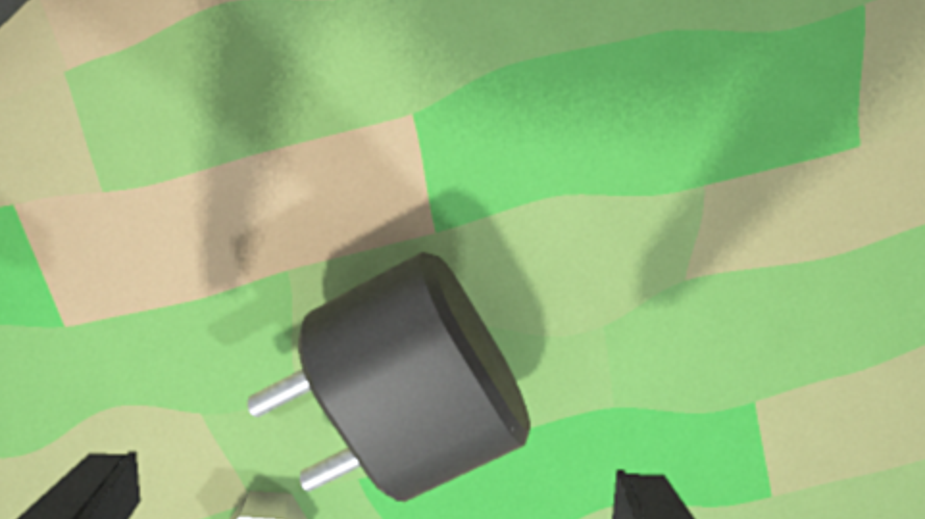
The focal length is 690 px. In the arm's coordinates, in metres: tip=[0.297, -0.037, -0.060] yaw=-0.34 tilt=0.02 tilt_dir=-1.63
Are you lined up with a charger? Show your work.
Charger: at (404, 381)
Going straight down, the gripper lands at: (380, 440)
Offset right in the picture: about 0.003 m
Offset up in the picture: about 0.012 m
Picture right, in the arm's axes = (cos(yaw), sin(yaw)) = (cos(-0.34), sin(-0.34)) = (0.943, -0.333)
Picture up, in the arm's axes = (-sin(yaw), cos(yaw)) = (0.333, 0.943)
Move = offset right * picture right + offset up * picture up = 0.003 * (0.943, -0.333) + 0.012 * (0.333, 0.943) = (0.007, 0.010) m
New position = tip + move = (0.297, -0.037) + (0.007, 0.010) = (0.304, -0.027) m
Distance to move = sqrt(0.007^2 + 0.010^2) = 0.012 m
Lined up (within 0.02 m)? 0.012 < 0.02, so yes
